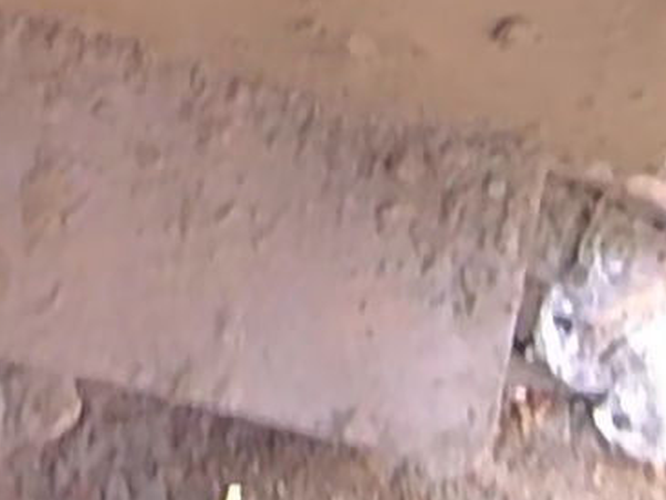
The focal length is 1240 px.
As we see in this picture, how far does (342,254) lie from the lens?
1.131 metres

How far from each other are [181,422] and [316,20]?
473 mm

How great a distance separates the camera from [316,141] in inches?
44.56

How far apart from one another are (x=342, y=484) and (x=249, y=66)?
16.28 inches

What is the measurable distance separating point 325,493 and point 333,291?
21.7cm

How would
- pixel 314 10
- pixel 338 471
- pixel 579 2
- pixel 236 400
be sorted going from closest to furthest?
1. pixel 579 2
2. pixel 314 10
3. pixel 236 400
4. pixel 338 471

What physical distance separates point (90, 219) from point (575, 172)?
0.475 m

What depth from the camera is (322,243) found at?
1131mm

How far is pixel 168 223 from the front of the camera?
1.124 metres

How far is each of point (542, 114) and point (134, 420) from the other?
1.621ft

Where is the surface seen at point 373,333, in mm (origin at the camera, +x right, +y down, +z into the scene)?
(36, 74, 1126)

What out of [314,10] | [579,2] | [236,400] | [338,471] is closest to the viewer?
[579,2]

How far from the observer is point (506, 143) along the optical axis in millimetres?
1128

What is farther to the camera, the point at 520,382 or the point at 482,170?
the point at 520,382

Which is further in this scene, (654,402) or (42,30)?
(654,402)

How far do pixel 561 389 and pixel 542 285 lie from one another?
11.4cm

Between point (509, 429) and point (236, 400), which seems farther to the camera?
point (509, 429)

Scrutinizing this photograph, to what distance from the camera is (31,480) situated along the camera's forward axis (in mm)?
1214

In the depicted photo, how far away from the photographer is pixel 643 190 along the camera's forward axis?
1.204 m

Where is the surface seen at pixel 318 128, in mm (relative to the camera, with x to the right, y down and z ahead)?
(-13, -111, 1130)

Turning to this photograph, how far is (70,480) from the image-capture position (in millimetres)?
1215

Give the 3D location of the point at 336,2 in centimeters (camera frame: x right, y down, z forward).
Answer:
(0.3, -17.6, 87.5)

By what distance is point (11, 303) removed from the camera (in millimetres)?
1094
